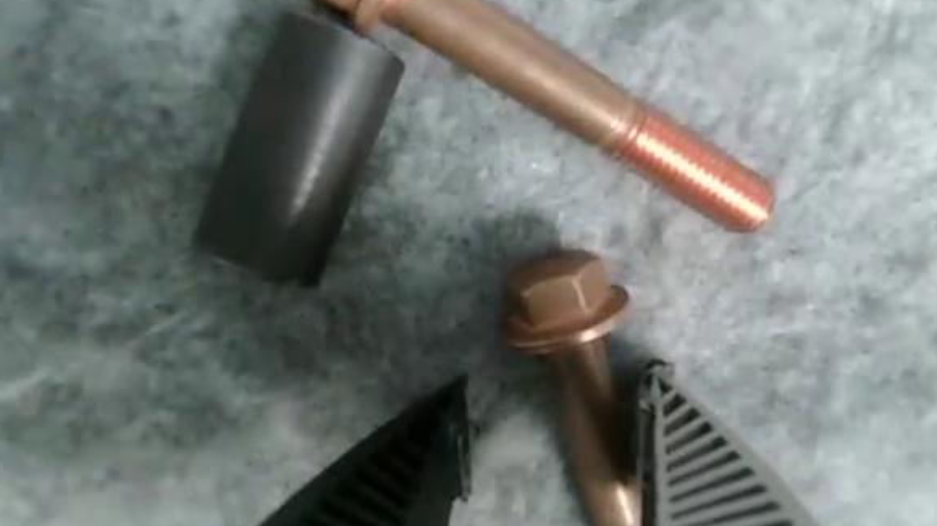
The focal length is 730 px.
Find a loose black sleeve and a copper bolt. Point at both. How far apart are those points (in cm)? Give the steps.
Loose black sleeve: at (301, 149), depth ≈ 9.6 cm
Copper bolt: at (585, 396), depth ≈ 11.3 cm
Gap across the image ≈ 5.2 cm
Depth gap = 11.3 - 9.6 = 1.7 cm
Distance = sqrt(gap across the image^2 + depth gap^2) = sqrt(5.2^2 + 1.7^2) = 5.5 cm
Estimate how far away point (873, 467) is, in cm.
12.9
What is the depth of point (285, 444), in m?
0.12
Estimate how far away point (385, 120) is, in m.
0.11
